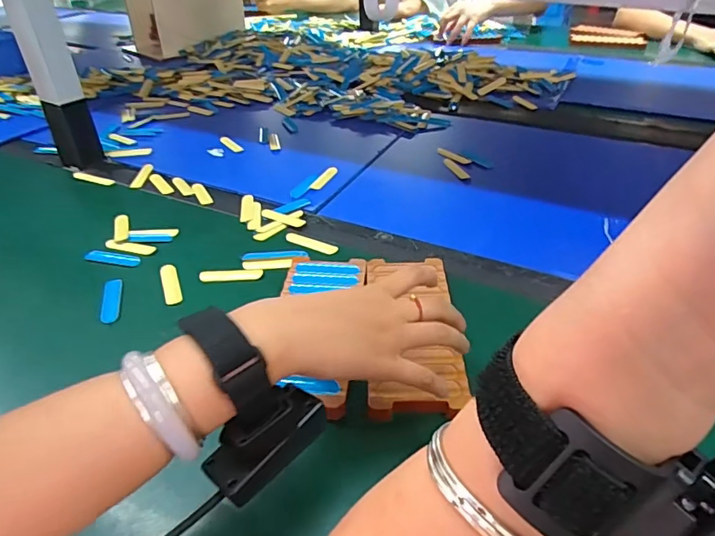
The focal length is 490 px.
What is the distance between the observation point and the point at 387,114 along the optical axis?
2.610ft

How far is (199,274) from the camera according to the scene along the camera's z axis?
48.2 centimetres

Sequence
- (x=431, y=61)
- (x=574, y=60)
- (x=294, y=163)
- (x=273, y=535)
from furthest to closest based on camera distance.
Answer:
(x=574, y=60) → (x=431, y=61) → (x=294, y=163) → (x=273, y=535)

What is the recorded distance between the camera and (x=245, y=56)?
109.3cm

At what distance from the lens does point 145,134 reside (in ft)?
2.530

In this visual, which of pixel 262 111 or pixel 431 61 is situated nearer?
pixel 262 111

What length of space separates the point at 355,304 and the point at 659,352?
0.193 meters

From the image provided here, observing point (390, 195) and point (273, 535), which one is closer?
point (273, 535)

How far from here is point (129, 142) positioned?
740mm

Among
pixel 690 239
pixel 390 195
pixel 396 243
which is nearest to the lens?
pixel 690 239

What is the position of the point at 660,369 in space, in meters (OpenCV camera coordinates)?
(0.080, 0.027, 0.128)

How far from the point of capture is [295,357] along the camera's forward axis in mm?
273

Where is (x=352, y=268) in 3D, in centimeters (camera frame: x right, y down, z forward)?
(-0.4, 0.0, 46.7)

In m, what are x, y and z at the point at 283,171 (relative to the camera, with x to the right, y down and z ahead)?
(-0.101, -0.131, 0.660)

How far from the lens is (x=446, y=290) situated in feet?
1.439

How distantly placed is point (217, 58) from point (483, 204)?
79.9 centimetres

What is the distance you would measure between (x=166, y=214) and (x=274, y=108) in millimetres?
356

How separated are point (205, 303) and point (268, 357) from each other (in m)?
0.223

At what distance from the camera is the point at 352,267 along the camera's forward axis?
467 mm

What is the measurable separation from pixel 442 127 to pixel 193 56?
670 mm

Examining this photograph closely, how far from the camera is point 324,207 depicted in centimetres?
58.2

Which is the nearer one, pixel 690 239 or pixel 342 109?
pixel 690 239

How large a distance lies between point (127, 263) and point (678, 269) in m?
0.492
